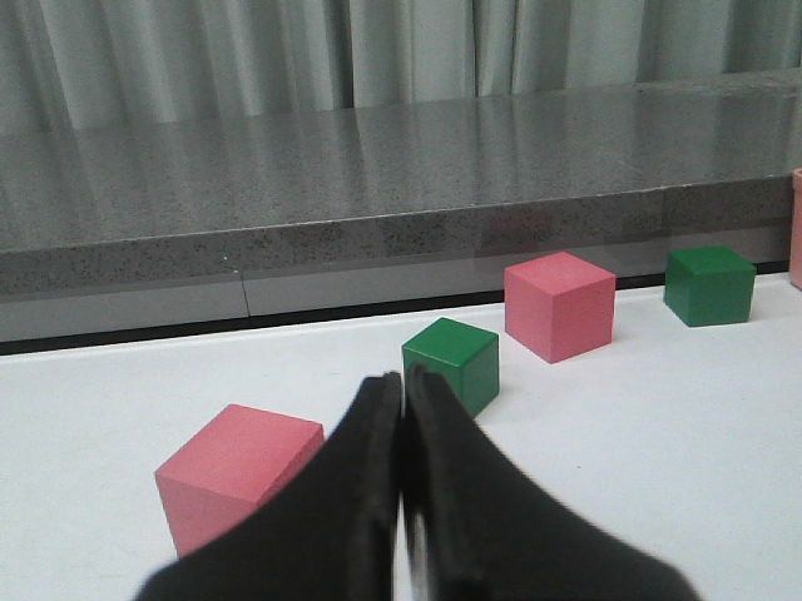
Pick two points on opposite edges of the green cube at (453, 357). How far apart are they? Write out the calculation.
True span: about 6.8 cm
Edge pixels: (415, 336), (499, 383)
Apparent span = sqrt((499 - 415)^2 + (383 - 336)^2) = 96 px
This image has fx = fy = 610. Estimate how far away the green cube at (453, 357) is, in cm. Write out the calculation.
Depth = focal length * true span / apparent span = 610 * 6.8 / 96 = 43.2 cm
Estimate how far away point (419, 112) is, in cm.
103.9
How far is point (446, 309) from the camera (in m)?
0.565
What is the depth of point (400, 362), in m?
0.490
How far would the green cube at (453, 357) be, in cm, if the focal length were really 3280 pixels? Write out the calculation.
Depth = focal length * true span / apparent span = 3280 * 6.8 / 96 = 232.3 cm
